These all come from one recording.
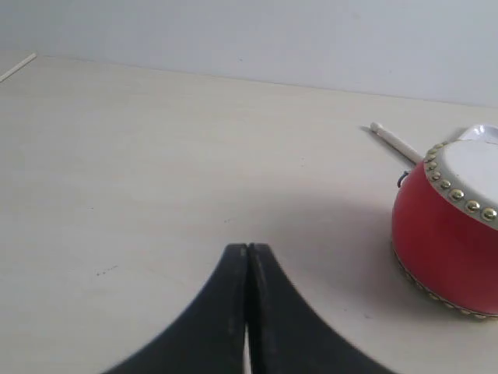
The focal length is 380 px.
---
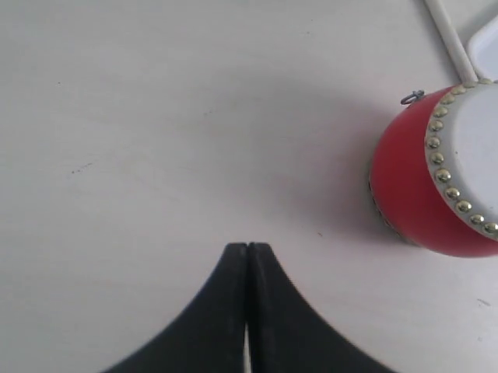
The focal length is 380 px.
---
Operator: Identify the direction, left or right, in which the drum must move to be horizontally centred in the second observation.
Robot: Left.
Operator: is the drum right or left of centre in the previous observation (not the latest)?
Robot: Right.
